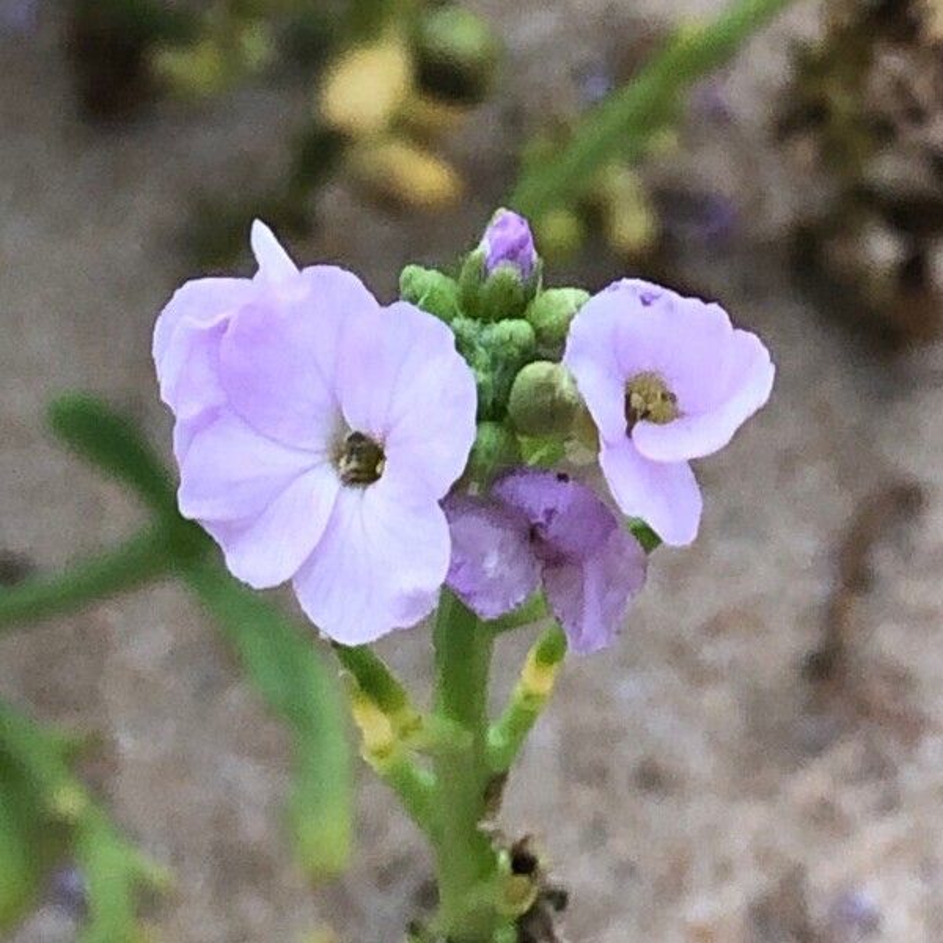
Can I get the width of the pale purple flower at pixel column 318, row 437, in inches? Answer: approx. 0.5 inches
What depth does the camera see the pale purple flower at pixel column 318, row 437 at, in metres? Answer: approx. 0.112 metres
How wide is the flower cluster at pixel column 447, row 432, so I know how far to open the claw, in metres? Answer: approx. 0.023 metres
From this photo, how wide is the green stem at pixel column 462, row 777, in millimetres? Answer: approx. 2 millimetres
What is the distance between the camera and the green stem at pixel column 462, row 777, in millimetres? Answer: approx. 126 millimetres
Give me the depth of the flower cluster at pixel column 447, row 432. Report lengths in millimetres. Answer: approx. 107 millimetres
